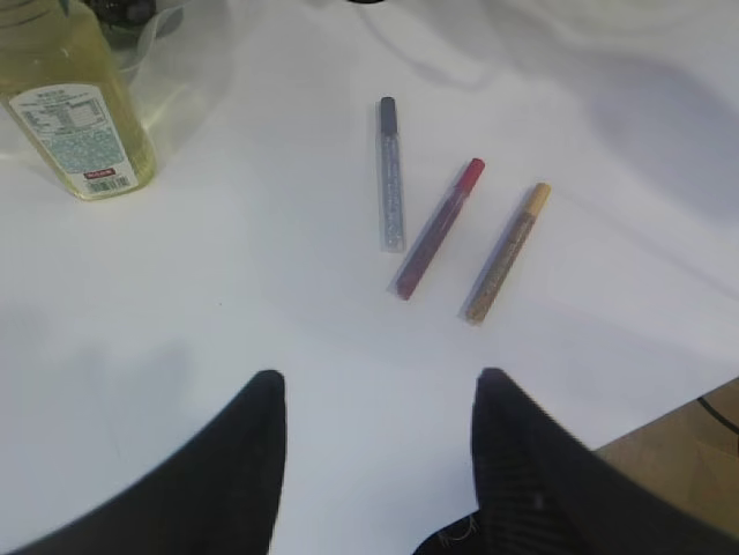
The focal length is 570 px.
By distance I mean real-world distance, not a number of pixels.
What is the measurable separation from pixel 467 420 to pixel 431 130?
22.8 cm

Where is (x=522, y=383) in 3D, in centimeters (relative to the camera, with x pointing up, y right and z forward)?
(-8.7, 10.6, 39.9)

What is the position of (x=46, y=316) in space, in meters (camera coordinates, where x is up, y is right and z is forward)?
(-0.037, -0.210, 0.373)

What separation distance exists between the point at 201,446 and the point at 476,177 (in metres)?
0.38

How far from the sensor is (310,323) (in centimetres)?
39.3

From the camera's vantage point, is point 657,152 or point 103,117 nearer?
point 103,117

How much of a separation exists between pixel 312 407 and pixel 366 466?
5.1 cm

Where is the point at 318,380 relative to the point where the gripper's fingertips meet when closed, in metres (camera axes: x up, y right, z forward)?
(-0.050, -0.037, 0.260)

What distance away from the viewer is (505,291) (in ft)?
1.38

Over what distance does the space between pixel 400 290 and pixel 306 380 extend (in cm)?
9.0

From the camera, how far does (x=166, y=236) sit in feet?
1.32

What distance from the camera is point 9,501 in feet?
1.09

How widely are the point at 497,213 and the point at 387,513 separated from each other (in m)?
0.23

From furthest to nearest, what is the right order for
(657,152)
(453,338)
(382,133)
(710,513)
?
(710,513)
(657,152)
(382,133)
(453,338)

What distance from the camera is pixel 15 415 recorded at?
35.0cm

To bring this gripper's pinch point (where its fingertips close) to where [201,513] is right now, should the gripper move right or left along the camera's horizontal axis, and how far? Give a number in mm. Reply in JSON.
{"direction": "left", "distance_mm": 23}

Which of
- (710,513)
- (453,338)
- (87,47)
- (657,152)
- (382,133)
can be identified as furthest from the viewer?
(710,513)

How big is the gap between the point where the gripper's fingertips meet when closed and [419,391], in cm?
27.5

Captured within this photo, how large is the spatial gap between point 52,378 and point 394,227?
0.808 ft

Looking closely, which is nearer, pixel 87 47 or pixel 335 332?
pixel 87 47

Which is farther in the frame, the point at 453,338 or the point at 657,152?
the point at 657,152

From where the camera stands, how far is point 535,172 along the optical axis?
461mm

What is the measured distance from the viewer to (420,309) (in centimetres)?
40.8

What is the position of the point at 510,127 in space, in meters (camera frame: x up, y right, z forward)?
(0.109, 0.117, 0.474)

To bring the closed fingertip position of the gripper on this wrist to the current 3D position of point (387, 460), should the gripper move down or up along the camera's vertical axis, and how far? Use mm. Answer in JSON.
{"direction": "down", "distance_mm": 99}

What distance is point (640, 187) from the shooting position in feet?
1.54

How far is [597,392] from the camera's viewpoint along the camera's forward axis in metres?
0.41
